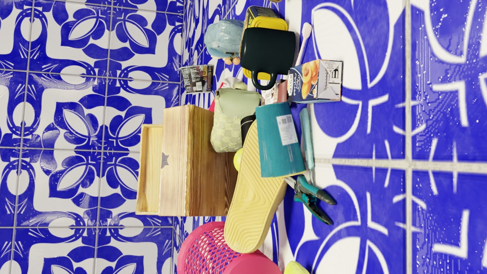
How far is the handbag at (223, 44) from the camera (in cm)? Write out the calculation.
Opposite edges: (227, 19), (227, 64)
Physical size across the line of sight ≈ 12.2 cm
Size in pixels = 64 − 19 = 45 px
Focal length ≈ 410 px
Depth = focal length × physical size ÷ size in pixels = 410 × 12.2 ÷ 45 = 111.2 cm
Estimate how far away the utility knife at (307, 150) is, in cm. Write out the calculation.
Opposite edges: (304, 108), (311, 183)
Physical size across the line of sight ≈ 12.7 cm
Size in pixels = √((311 − 304)² + (183 − 108)²) = 75 px
Depth = focal length × physical size ÷ size in pixels = 410 × 12.7 ÷ 75 = 69.4 cm
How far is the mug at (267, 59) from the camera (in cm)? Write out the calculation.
Opposite edges: (267, 28), (267, 90)
Physical size across the line of sight ≈ 11.9 cm
Size in pixels = 90 − 28 = 62 px
Depth = focal length × physical size ÷ size in pixels = 410 × 11.9 ÷ 62 = 78.7 cm
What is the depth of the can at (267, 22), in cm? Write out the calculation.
Opposite edges: (268, 7), (259, 79)
Physical size across the line of sight ≈ 15.9 cm
Size in pixels = √((268 − 259)² + (79 − 7)²) = 73 px
Depth = focal length × physical size ÷ size in pixels = 410 × 15.9 ÷ 73 = 89.3 cm
